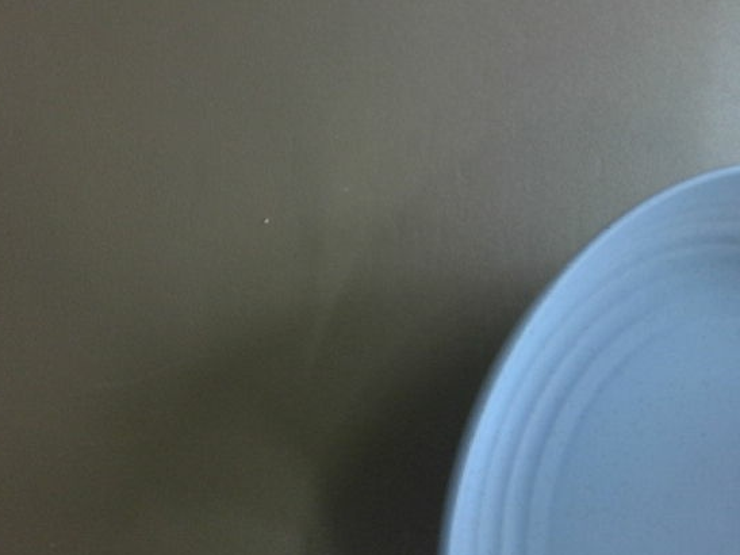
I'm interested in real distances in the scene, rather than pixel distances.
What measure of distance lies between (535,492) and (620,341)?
0.052 metres

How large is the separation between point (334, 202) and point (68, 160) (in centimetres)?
7.3

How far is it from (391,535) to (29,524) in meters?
0.097

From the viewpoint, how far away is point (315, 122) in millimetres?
189

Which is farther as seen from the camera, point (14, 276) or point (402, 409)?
point (402, 409)

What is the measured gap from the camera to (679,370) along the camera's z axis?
200 mm

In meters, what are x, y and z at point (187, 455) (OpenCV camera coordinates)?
(-0.050, 0.048, 0.175)

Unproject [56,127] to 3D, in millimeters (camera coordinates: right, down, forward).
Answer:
(-83, -40, 169)

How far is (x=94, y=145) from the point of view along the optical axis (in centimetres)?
17.1

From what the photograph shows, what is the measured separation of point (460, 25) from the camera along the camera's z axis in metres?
0.204

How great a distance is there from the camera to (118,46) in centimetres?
17.4

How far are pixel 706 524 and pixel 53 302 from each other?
0.682 feet

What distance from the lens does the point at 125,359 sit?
0.171 meters

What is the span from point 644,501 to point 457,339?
0.254 feet

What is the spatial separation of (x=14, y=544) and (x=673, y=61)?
0.850ft

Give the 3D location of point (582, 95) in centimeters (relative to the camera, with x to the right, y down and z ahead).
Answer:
(7.4, -6.4, 21.7)

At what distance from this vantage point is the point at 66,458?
166 mm

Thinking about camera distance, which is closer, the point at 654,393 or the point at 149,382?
the point at 149,382

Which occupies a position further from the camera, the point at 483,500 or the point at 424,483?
the point at 424,483

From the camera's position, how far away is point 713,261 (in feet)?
0.637

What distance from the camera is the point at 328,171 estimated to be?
0.189 metres
